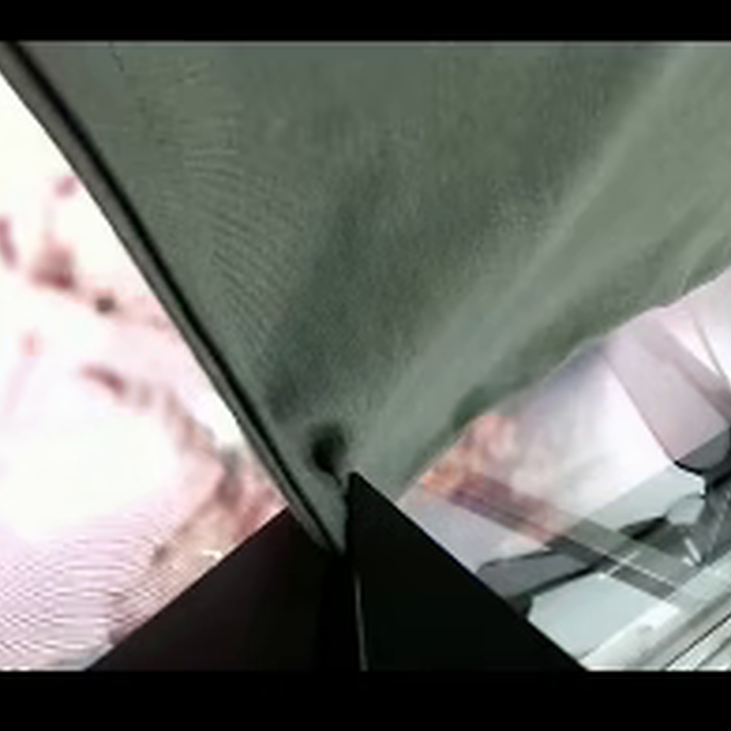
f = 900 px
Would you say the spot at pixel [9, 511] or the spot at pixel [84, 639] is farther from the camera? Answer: the spot at pixel [84, 639]
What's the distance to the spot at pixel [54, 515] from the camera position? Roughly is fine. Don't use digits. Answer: twenty-three centimetres
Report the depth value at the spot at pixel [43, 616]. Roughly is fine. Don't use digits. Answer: twenty-four centimetres
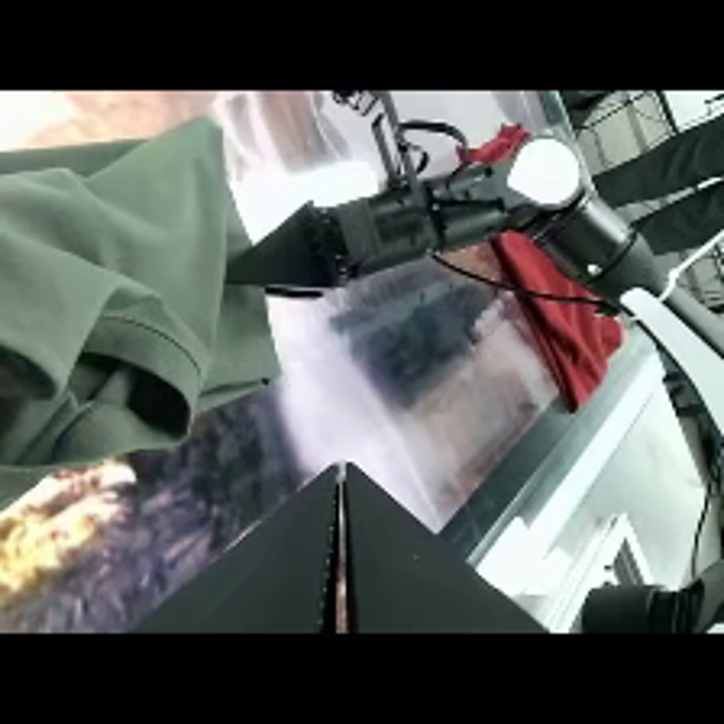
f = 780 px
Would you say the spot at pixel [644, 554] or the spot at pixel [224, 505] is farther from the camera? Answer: the spot at pixel [644, 554]
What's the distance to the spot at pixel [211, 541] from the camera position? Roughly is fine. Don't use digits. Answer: fifty-four centimetres
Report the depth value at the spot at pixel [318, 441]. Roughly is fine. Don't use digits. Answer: sixty-three centimetres
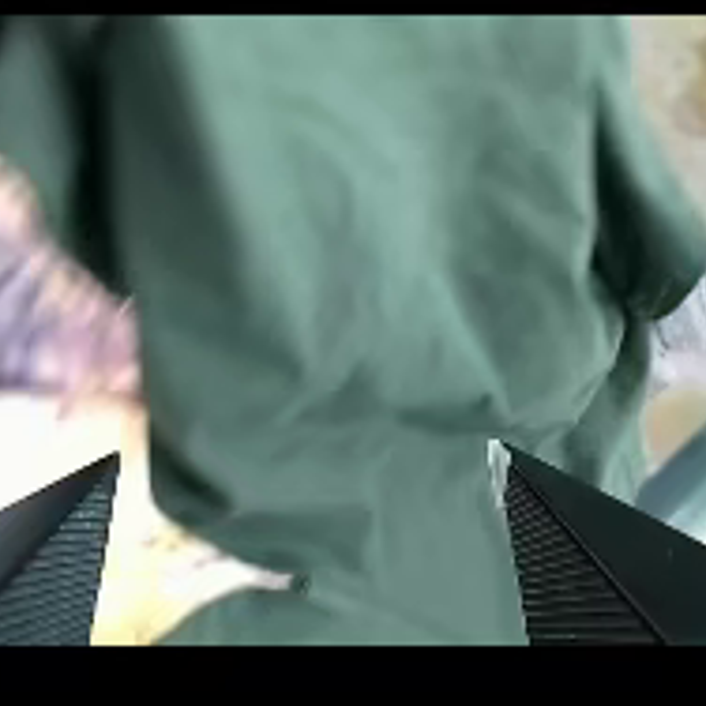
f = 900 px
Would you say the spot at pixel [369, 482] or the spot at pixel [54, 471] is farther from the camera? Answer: the spot at pixel [369, 482]
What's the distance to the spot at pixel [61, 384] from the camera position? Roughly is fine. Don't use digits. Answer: thirty-five centimetres
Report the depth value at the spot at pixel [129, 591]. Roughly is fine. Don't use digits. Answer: thirty-seven centimetres
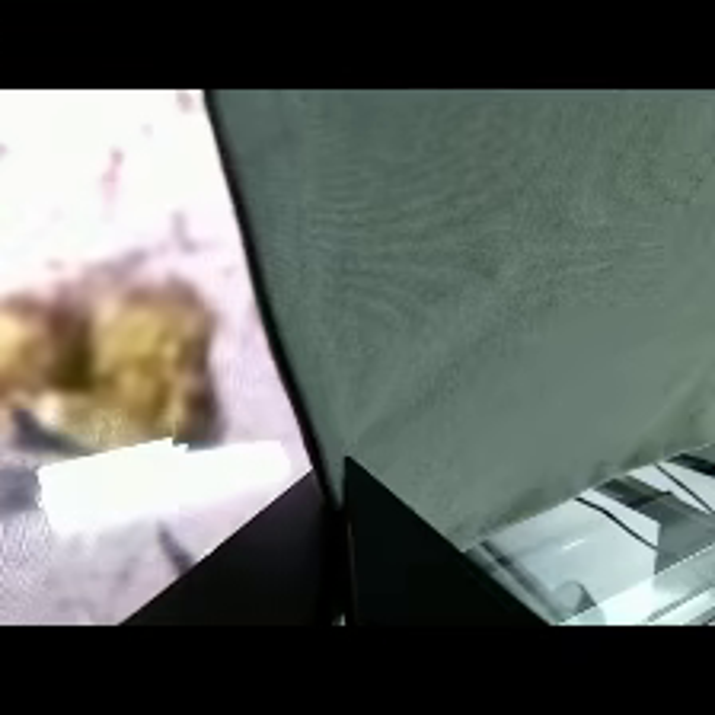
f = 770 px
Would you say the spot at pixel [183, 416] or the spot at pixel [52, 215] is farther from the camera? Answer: the spot at pixel [183, 416]
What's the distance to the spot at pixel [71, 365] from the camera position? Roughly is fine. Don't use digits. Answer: eighteen centimetres
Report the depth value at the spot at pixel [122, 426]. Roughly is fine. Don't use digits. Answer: nineteen centimetres
